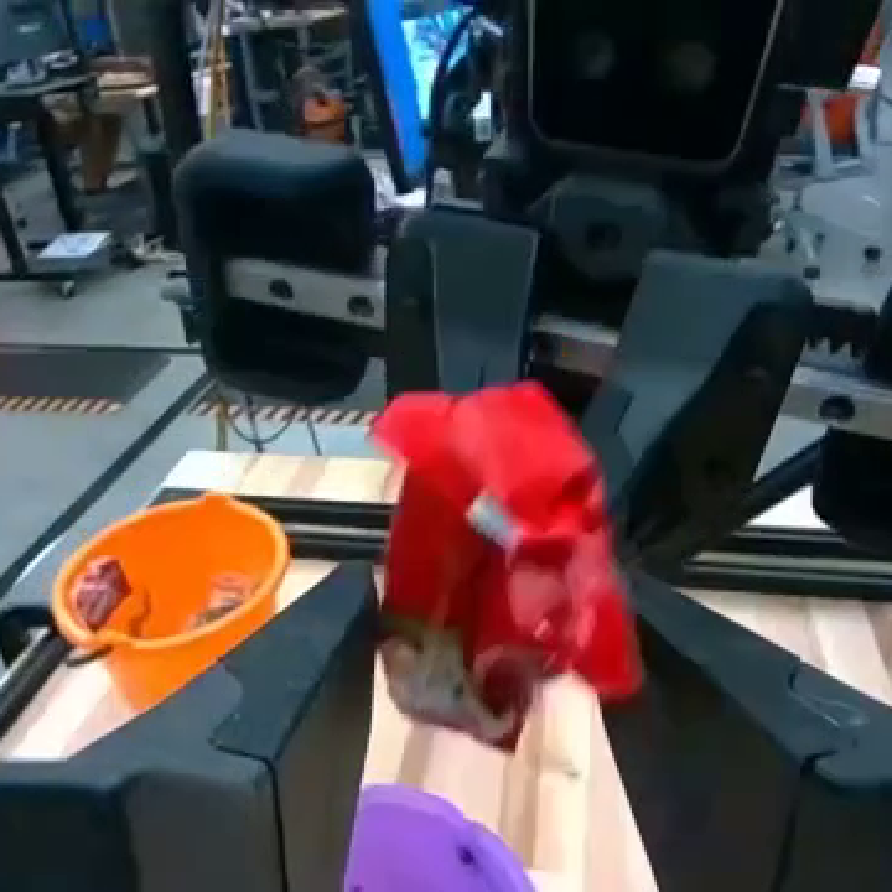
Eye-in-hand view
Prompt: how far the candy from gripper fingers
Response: 0.9 inches.

